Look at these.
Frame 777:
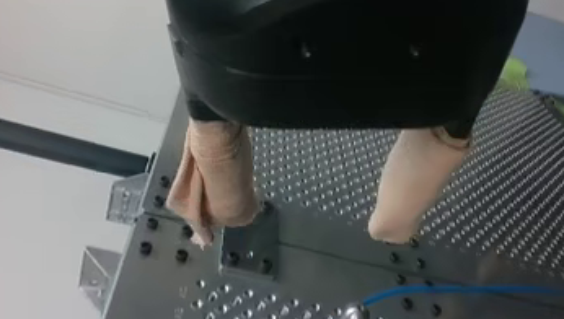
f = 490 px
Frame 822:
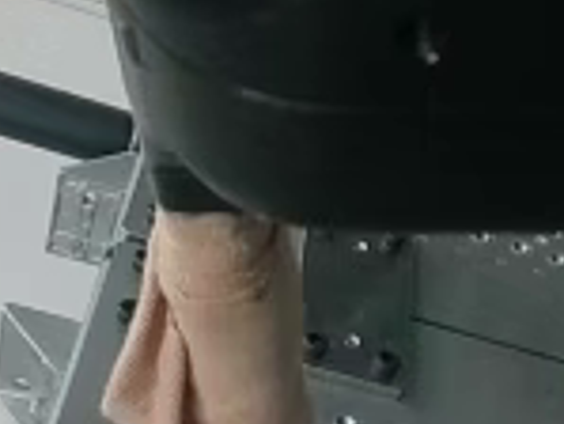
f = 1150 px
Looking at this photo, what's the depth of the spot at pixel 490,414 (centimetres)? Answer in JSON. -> {"result_cm": 46}
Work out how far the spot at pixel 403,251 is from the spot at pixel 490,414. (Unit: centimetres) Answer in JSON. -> {"result_cm": 9}
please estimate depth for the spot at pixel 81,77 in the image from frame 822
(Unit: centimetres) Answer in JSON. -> {"result_cm": 168}
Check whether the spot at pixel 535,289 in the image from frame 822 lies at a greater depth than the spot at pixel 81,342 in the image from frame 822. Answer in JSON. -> {"result": true}
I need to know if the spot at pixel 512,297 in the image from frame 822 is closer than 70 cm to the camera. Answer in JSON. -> {"result": true}
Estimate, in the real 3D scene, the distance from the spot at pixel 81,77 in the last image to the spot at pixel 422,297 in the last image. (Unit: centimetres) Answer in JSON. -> {"result_cm": 124}
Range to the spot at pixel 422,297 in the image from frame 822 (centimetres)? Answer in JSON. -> {"result_cm": 50}
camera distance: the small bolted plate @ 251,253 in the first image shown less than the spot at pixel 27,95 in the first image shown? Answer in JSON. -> {"result": true}
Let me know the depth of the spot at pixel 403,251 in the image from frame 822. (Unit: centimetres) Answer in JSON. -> {"result_cm": 52}
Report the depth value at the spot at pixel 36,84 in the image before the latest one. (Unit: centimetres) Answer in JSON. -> {"result_cm": 165}
